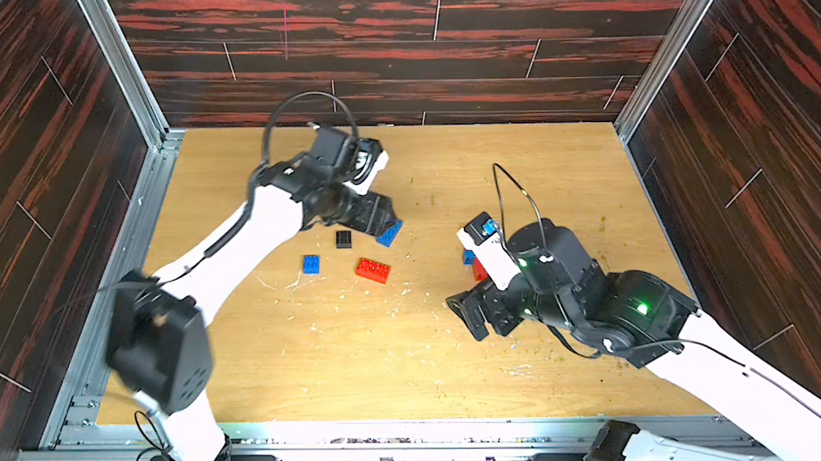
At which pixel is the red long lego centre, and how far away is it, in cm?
(368, 268), 96.7 cm
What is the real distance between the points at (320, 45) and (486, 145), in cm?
47.3
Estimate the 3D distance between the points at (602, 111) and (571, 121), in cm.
7.5
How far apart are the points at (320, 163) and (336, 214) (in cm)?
9.3
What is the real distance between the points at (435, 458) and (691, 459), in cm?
36.3
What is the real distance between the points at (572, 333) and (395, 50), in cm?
73.4
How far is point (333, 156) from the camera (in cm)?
66.1
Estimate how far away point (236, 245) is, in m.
0.52
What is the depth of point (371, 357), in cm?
88.3
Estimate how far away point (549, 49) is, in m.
1.05
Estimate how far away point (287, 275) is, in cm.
97.9
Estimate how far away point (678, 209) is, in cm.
104.8
